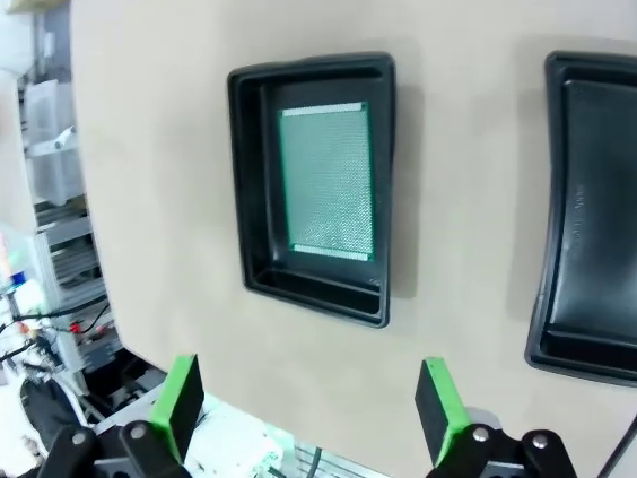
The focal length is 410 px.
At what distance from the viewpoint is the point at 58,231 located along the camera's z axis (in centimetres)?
130.5

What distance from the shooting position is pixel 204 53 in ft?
1.130

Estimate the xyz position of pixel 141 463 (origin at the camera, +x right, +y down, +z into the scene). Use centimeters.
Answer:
(-4.2, 5.4, 8.0)

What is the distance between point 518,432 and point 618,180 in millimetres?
207

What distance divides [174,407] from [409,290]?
224mm

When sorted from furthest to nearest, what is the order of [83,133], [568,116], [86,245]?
[86,245], [83,133], [568,116]

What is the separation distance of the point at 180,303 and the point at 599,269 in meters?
0.445

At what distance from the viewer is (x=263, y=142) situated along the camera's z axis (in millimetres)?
334

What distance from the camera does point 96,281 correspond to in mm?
1501

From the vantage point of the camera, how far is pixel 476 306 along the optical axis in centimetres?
27.3

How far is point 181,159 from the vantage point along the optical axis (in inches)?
15.82

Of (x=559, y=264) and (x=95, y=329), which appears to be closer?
(x=559, y=264)

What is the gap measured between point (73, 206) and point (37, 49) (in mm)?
1829

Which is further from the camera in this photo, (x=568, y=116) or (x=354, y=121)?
(x=354, y=121)

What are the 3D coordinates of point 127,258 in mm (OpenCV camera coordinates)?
(-270, 26, 526)

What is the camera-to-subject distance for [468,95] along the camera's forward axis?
9.33 inches

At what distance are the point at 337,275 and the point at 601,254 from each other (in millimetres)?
204

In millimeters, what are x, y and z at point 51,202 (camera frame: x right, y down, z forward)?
(-1101, -159, 1412)

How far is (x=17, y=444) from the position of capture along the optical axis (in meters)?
1.889

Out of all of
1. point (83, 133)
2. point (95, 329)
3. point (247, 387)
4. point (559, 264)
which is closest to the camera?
point (559, 264)

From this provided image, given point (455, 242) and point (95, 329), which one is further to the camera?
point (95, 329)

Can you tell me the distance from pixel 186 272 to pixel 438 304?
11.46 inches

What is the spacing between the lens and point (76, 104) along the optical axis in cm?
50.7
